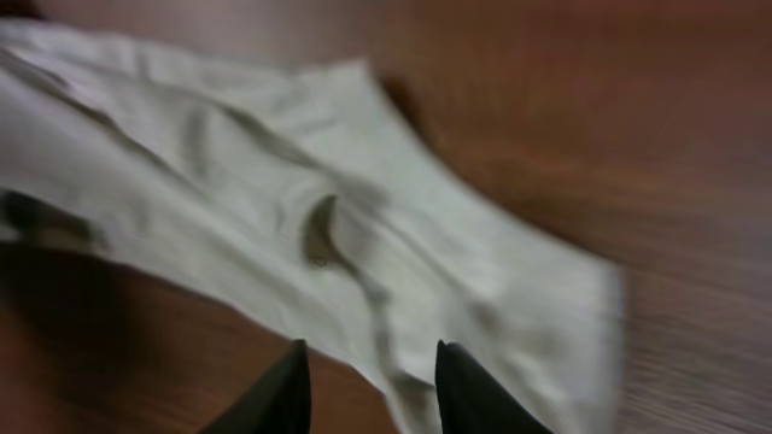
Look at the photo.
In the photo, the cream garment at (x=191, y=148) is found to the left of the gripper.
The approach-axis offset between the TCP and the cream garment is 7.7 centimeters.
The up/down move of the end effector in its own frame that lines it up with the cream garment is 3.2 centimeters up.
